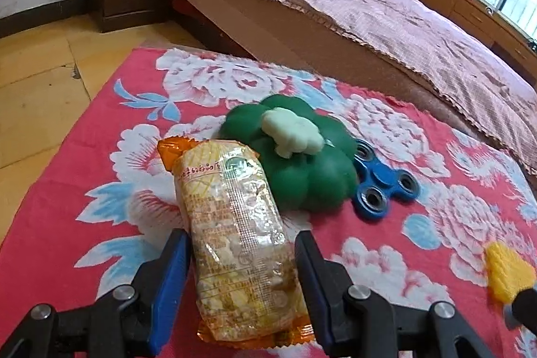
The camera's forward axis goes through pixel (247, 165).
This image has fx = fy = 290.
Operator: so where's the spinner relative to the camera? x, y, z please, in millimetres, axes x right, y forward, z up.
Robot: (99, 199, -17)
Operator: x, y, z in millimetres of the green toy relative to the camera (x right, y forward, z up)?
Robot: (29, 163, -5)
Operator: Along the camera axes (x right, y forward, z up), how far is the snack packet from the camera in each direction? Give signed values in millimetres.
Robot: (-3, 112, -30)
